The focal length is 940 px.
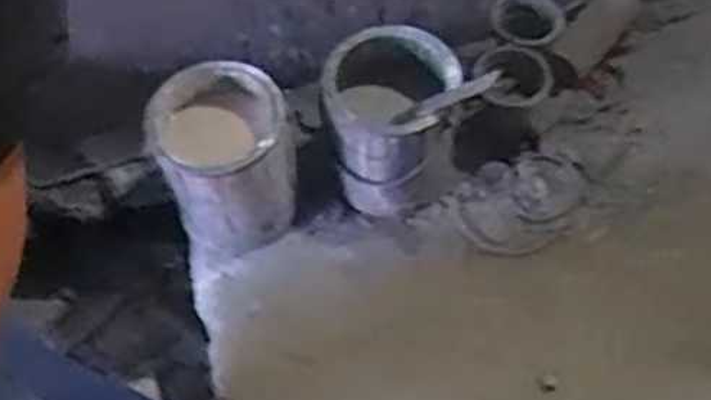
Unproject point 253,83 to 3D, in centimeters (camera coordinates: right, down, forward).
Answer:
(-13.4, -15.4, 122.6)

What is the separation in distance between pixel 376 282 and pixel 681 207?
470 mm

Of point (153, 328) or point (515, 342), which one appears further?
point (153, 328)

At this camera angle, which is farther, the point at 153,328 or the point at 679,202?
the point at 153,328

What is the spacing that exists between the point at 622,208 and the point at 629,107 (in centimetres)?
15.6

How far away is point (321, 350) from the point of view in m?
1.246

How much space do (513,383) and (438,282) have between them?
17.1cm

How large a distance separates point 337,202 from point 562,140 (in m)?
0.381

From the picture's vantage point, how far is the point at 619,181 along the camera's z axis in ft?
4.674

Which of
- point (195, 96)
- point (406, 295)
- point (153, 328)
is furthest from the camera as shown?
point (153, 328)

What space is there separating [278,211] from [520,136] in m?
0.362

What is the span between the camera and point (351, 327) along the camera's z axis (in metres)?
1.265

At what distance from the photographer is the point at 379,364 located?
4.117 feet

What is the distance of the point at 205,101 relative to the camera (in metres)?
1.253

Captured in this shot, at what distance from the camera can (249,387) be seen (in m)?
1.226

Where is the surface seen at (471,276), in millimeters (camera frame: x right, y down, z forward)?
(165, 109, 1327)

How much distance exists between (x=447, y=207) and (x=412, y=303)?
5.83 inches

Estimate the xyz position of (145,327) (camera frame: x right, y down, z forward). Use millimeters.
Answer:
(-346, 209, 1542)

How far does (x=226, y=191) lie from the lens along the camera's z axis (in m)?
1.165

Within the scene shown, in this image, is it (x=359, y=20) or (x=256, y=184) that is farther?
(x=359, y=20)

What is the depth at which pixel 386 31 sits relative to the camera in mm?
1280

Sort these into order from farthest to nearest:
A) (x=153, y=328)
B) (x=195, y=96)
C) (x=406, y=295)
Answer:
(x=153, y=328), (x=406, y=295), (x=195, y=96)

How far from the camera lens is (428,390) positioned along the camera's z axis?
1.251 m
